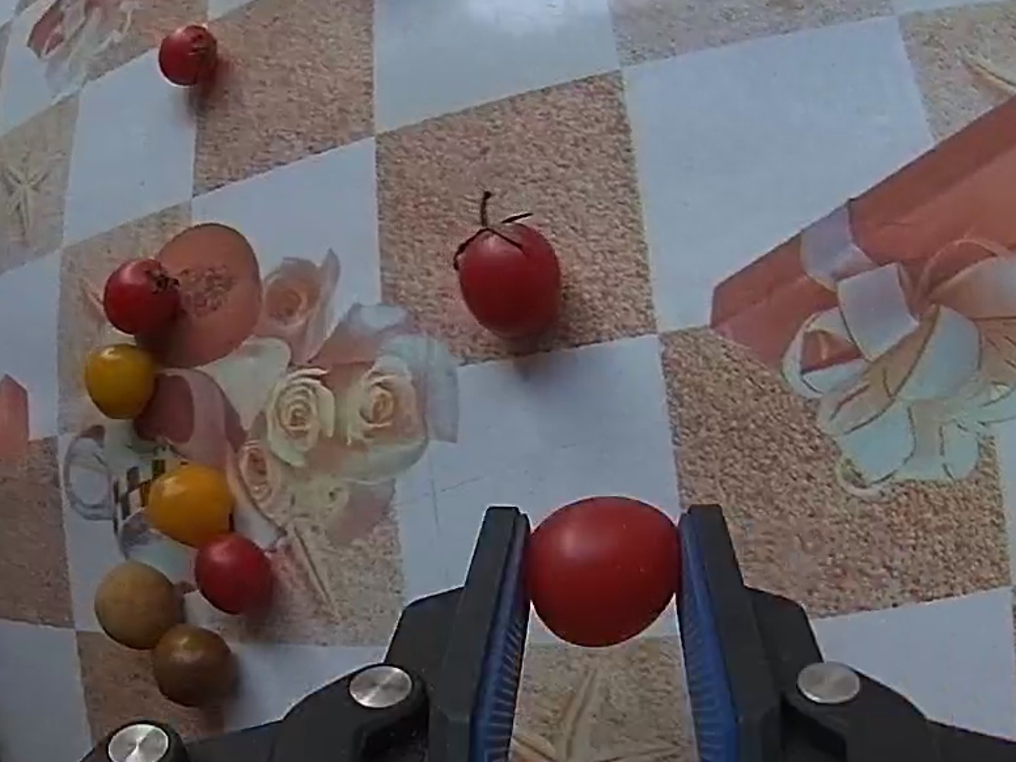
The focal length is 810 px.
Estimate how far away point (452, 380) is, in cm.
18.2
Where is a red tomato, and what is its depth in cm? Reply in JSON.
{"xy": [600, 571], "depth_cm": 10.4}
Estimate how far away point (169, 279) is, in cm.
20.3
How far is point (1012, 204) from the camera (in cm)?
15.4
